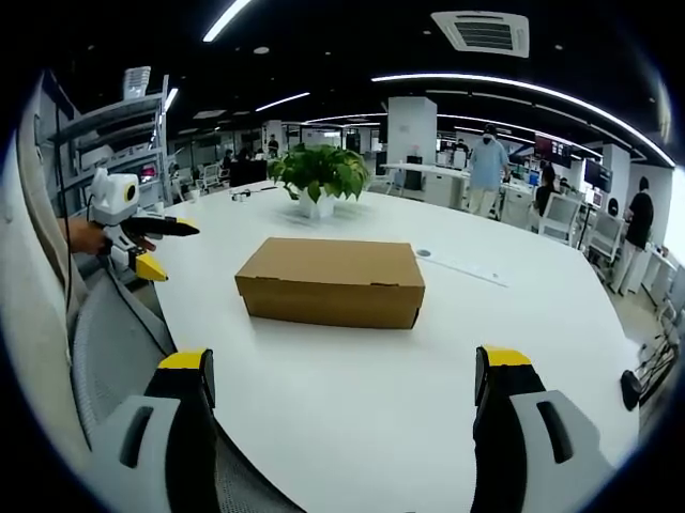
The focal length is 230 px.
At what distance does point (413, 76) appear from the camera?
10.173 feet

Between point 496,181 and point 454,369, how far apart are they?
2.683m

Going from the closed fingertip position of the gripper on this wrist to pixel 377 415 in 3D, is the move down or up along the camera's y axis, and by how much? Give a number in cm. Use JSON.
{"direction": "down", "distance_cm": 14.2}

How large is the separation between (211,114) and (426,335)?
6.913 m

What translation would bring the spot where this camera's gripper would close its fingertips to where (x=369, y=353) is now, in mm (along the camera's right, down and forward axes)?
(27, 95, 184)

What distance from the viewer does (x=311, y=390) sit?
0.830 ft

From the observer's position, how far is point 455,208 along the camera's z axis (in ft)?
10.528

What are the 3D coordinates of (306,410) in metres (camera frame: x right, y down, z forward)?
(-0.046, 0.195, 0.225)

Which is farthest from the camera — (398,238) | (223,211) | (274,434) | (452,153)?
(452,153)

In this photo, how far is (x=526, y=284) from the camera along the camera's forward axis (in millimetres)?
442

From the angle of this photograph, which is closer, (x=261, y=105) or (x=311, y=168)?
(x=311, y=168)

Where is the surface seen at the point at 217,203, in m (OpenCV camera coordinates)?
(-0.772, -0.300, 1.209)

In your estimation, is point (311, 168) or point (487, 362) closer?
point (487, 362)

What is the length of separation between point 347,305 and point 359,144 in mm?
6214

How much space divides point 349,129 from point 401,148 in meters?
1.581

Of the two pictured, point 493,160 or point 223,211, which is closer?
point 223,211

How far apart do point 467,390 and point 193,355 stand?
0.318m

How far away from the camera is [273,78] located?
3453 millimetres

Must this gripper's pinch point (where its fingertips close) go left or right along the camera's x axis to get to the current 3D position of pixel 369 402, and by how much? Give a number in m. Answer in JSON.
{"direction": "right", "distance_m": 0.021}

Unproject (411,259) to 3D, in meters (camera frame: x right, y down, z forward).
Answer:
(0.117, 0.012, 0.381)

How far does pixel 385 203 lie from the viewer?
1.078 metres

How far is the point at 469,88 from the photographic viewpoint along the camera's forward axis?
10.770 feet

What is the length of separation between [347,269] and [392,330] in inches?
4.99

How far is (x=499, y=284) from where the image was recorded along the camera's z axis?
17.83 inches

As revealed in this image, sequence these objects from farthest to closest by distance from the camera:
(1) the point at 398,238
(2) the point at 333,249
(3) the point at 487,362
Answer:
(1) the point at 398,238 → (2) the point at 333,249 → (3) the point at 487,362

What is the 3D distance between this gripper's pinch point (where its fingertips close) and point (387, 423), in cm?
17.4

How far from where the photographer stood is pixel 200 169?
486.9 centimetres
